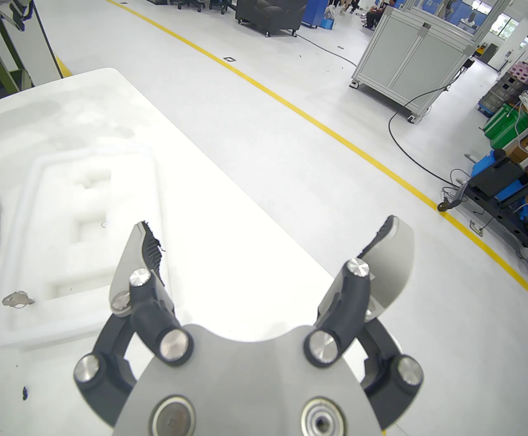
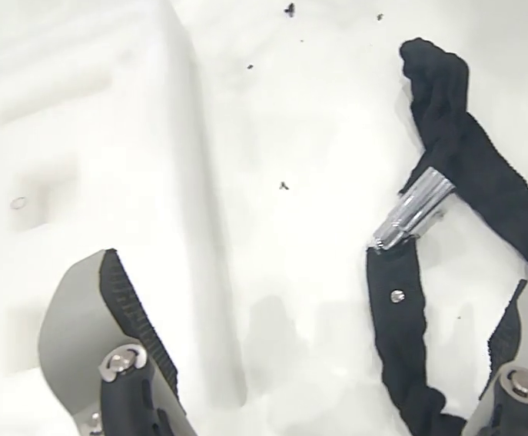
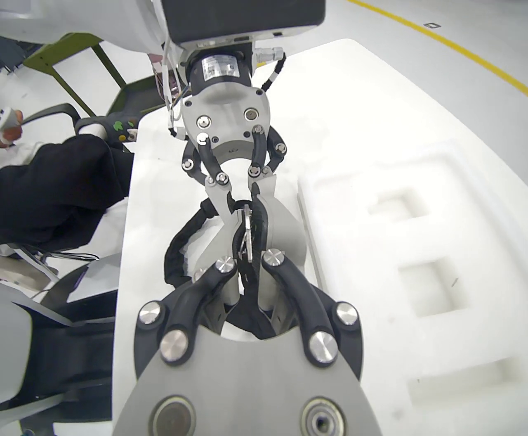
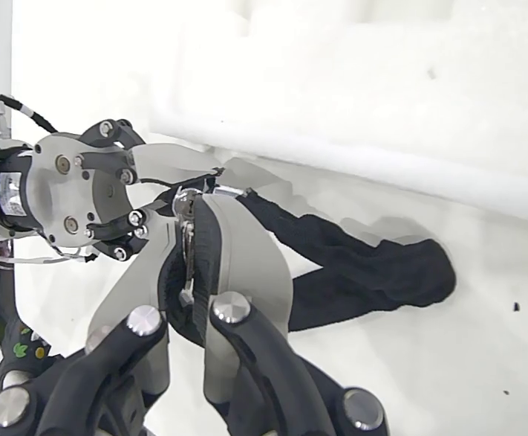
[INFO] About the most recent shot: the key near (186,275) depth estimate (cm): 11.5
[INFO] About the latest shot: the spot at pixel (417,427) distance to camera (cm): 22.2
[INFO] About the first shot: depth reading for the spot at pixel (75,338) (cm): 21.4
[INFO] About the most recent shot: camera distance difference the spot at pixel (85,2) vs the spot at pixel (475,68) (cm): 20.3
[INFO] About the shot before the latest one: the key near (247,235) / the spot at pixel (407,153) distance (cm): 24.8
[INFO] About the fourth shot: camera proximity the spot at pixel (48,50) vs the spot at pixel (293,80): spot at pixel (293,80)
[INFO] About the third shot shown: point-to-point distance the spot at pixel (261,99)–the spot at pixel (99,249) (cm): 127.4
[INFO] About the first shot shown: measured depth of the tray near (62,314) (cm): 22.0
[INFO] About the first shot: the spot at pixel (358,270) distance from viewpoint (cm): 7.9
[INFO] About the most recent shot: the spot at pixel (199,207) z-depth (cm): 11.6
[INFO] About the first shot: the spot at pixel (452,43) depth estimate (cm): 153.7
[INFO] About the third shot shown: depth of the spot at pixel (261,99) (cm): 16.0
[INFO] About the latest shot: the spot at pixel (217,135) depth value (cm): 23.3
